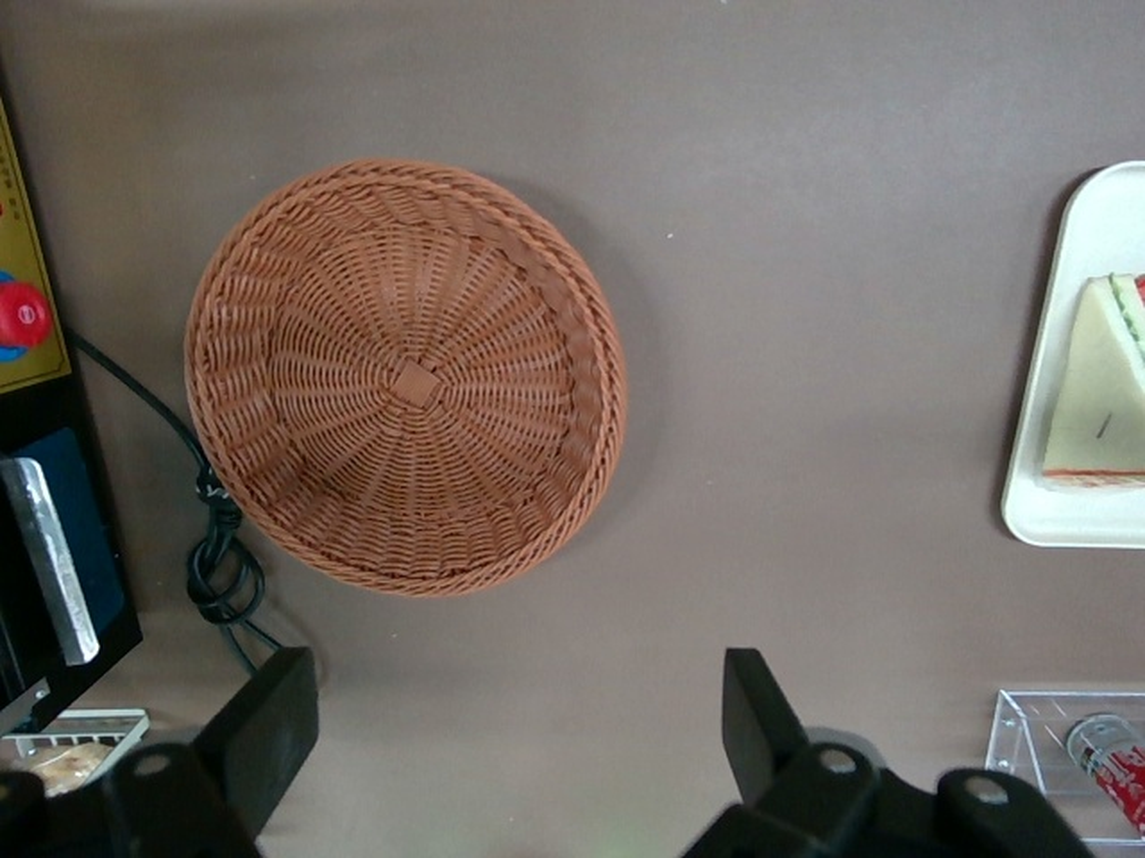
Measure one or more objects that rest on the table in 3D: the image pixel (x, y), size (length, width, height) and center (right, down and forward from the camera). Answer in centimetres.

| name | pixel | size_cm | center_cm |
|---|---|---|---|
| round wicker basket | [403, 374] | [28.1, 28.0, 5.9] | [-10.9, -2.9, 47.7] |

